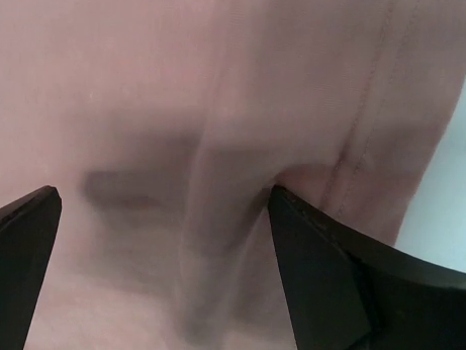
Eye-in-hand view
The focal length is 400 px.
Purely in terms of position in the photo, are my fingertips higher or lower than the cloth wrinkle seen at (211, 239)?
higher

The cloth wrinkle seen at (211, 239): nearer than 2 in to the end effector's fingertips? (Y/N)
Y

